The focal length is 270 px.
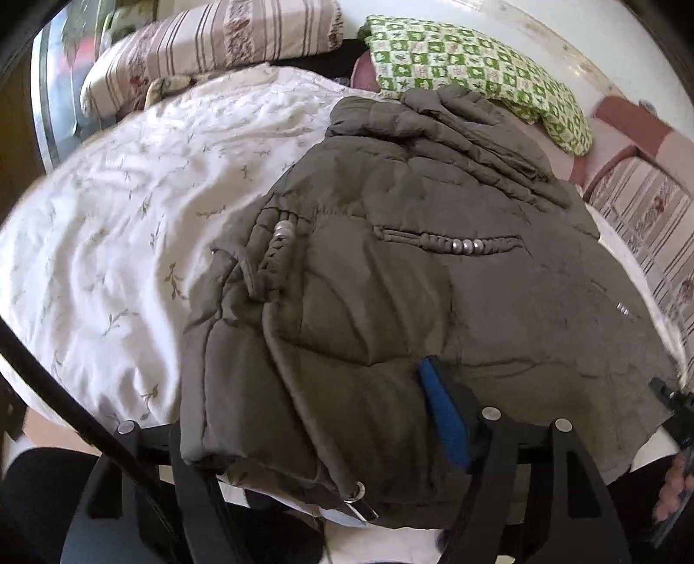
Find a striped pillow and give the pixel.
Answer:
(208, 48)

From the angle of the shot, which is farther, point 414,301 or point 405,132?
point 405,132

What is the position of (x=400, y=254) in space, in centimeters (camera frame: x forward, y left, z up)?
(15.1, -3.2, 2.0)

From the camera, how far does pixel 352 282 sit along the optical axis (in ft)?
0.40

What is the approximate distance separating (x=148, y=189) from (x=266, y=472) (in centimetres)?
24.4

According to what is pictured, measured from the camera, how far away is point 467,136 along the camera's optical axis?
284 millimetres

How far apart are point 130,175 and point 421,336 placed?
319 millimetres

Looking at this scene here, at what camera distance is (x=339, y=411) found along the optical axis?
8.0 cm

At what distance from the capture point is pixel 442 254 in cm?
16.9

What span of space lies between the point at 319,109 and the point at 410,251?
0.47m

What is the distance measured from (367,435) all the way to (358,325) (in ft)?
0.15

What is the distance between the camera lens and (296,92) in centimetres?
48.2

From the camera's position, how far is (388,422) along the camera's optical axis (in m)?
0.08

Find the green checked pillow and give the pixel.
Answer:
(477, 65)

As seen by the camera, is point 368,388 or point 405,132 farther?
point 405,132

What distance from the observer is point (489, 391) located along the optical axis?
106 millimetres

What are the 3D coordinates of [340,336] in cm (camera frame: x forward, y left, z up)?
(10.3, 0.2, -1.8)

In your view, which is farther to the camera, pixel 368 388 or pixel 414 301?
pixel 414 301

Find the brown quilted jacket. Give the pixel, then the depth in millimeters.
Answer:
(391, 269), 138 millimeters

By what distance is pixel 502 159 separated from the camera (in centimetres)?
28.5
